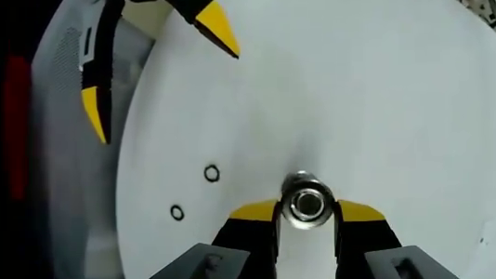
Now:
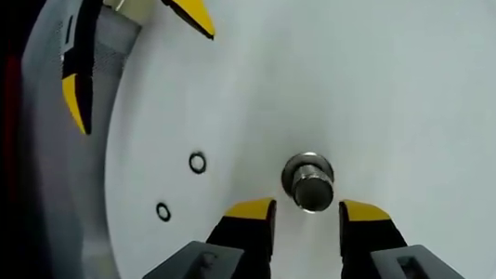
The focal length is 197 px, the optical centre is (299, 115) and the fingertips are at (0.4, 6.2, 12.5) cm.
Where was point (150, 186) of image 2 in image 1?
[163, 189]
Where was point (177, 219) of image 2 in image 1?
[190, 219]
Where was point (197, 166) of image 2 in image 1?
[211, 176]
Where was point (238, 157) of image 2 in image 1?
[245, 165]
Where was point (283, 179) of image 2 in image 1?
[284, 187]
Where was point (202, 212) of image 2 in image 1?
[212, 212]
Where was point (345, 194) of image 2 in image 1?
[338, 196]
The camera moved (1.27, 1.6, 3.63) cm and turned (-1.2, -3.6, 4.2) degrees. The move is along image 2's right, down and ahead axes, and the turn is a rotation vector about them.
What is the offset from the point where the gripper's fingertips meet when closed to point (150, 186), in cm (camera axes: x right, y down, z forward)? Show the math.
In image 1: (163, 189)
Lens distortion: too large to triangulate
Estimated depth: about 14.2 cm
Right of the camera: about -14.6 cm
Down from the camera: about 6.9 cm
Offset = (right, down, depth) - fingertips = (-14.6, 6.9, 14.2) - (0.4, 6.2, 12.5) = (-15.0, 0.7, 1.7) cm
Between the fingers? no
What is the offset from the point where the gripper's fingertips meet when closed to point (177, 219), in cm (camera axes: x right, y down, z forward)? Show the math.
In image 1: (190, 219)
Lens distortion: too large to triangulate
Estimated depth: about 13.8 cm
Right of the camera: about -11.2 cm
Down from the camera: about 9.6 cm
Offset = (right, down, depth) - fingertips = (-11.2, 9.6, 13.8) - (0.4, 6.2, 12.5) = (-11.6, 3.4, 1.3) cm
Between the fingers? no
